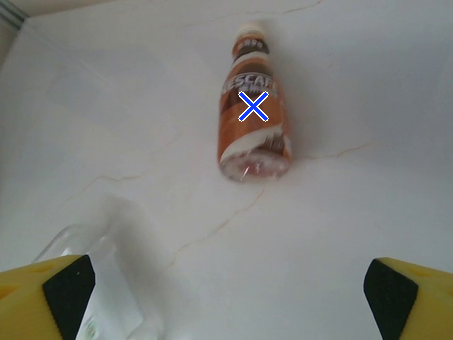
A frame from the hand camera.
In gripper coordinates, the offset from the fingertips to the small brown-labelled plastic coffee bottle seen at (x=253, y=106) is 19 mm to the right, 20 mm up and 144 mm forward.
